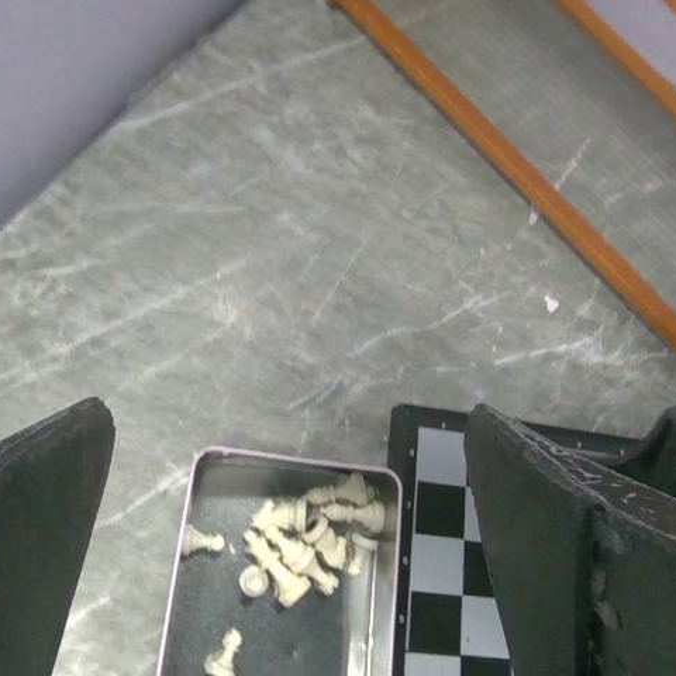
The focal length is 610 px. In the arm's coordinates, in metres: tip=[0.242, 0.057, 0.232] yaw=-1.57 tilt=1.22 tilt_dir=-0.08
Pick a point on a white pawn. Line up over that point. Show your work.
White pawn: at (231, 640)
Spot straight below the gripper: (218, 490)
Error right in the picture ≈ 0.011 m
Error up in the picture ≈ -0.081 m
Picture right, in the arm's axes = (cos(yaw), sin(yaw)) = (cos(-1.57), sin(-1.57)) = (0.001, -1.000)
Picture up, in the arm's axes = (-sin(yaw), cos(yaw)) = (1.000, 0.001)
Move = error right * picture right + error up * picture up = 0.011 * (0.001, -1.000) + (-0.081) * (1.000, 0.001) = (-0.081, -0.011) m
New position = tip + move = (0.242, 0.057) + (-0.081, -0.011) = (0.161, 0.046) m
Distance to move = sqrt((-0.081)^2 + (-0.011)^2) = 0.082 m
Lined up before moving (within 0.02 m)? 0.082 >= 0.02, so no
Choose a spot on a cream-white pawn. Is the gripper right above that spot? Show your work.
Cream-white pawn: at (293, 585)
Spot straight below the gripper: (218, 490)
Error right in the picture ≈ 0.043 m
Error up in the picture ≈ -0.052 m
Picture right, in the arm's axes = (cos(yaw), sin(yaw)) = (cos(-1.57), sin(-1.57)) = (0.001, -1.000)
Picture up, in the arm's axes = (-sin(yaw), cos(yaw)) = (1.000, 0.001)
Move = error right * picture right + error up * picture up = 0.043 * (0.001, -1.000) + (-0.052) * (1.000, 0.001) = (-0.052, -0.043) m
New position = tip + move = (0.242, 0.057) + (-0.052, -0.043) = (0.190, 0.014) m
Distance to move = sqrt((-0.052)^2 + (-0.043)^2) = 0.067 m
Lined up (within 0.02 m)? 0.067 >= 0.02, so no
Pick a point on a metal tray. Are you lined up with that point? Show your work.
Metal tray: at (323, 637)
Spot straight below the gripper: (218, 490)
Error right in the picture ≈ 0.063 m
Error up in the picture ≈ -0.080 m
Picture right, in the arm's axes = (cos(yaw), sin(yaw)) = (cos(-1.57), sin(-1.57)) = (0.001, -1.000)
Picture up, in the arm's axes = (-sin(yaw), cos(yaw)) = (1.000, 0.001)
Move = error right * picture right + error up * picture up = 0.063 * (0.001, -1.000) + (-0.080) * (1.000, 0.001) = (-0.080, -0.063) m
New position = tip + move = (0.242, 0.057) + (-0.080, -0.063) = (0.162, -0.006) m
Distance to move = sqrt((-0.080)^2 + (-0.063)^2) = 0.102 m
Lined up (within 0.02 m)? 0.102 >= 0.02, so no
